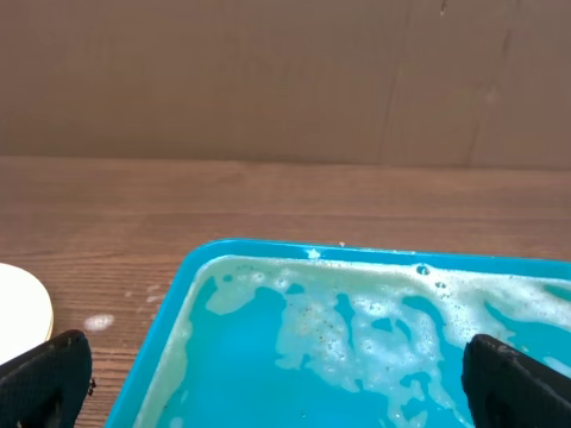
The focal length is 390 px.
How much extra distance from the camera does the spot at pixel (x=333, y=76) have compared with the spot at pixel (x=296, y=259)? Report lengths in cm. Answer in a sentence.
Answer: Along the optical axis, the spot at pixel (x=333, y=76) is offset behind the spot at pixel (x=296, y=259) by 16.2 cm.
Which has the larger depth value, the spot at pixel (x=440, y=26) or the spot at pixel (x=411, y=314)? Answer in a sentence.
Answer: Between the spot at pixel (x=440, y=26) and the spot at pixel (x=411, y=314), the greater distance from the camera belongs to the spot at pixel (x=440, y=26).
Can you tell how far the spot at pixel (x=406, y=92) is from the camera? Report lengths in cm. Answer in a sentence.
Answer: The spot at pixel (x=406, y=92) has a depth from the camera of 56.3 cm.
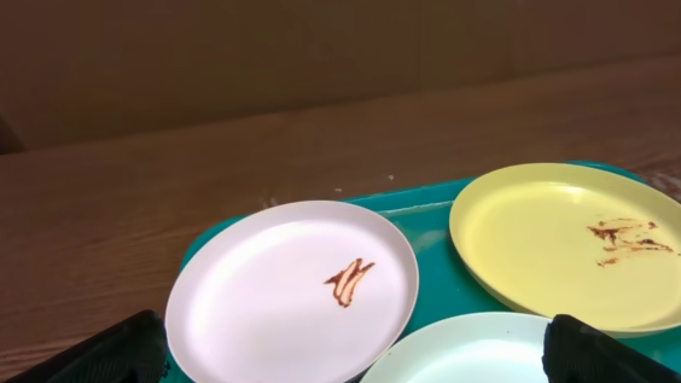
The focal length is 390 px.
Which has the larger depth value, the spot at pixel (x=556, y=190) or the spot at pixel (x=300, y=123)? Answer in a sentence.
Answer: Between the spot at pixel (x=556, y=190) and the spot at pixel (x=300, y=123), the greater distance from the camera belongs to the spot at pixel (x=300, y=123).
Can you tell how far the spot at pixel (x=576, y=177) is from the camera? Report lengths in cm. Answer in a sentence.
Answer: The spot at pixel (x=576, y=177) has a depth from the camera of 35.9 cm.
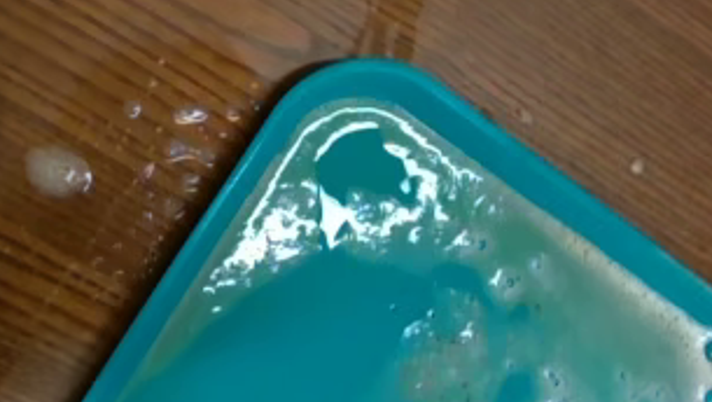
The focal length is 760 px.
Which has the larger depth value, the spot at pixel (x=43, y=52) or the spot at pixel (x=710, y=356)? Answer in a sentence.
Answer: Between the spot at pixel (x=43, y=52) and the spot at pixel (x=710, y=356), the greater distance from the camera belongs to the spot at pixel (x=710, y=356).
Can you tell how far the spot at pixel (x=514, y=1) is from the camera? Report lengths in cm. Answer in a sentence.
Answer: The spot at pixel (x=514, y=1) has a depth from the camera of 33.7 cm.
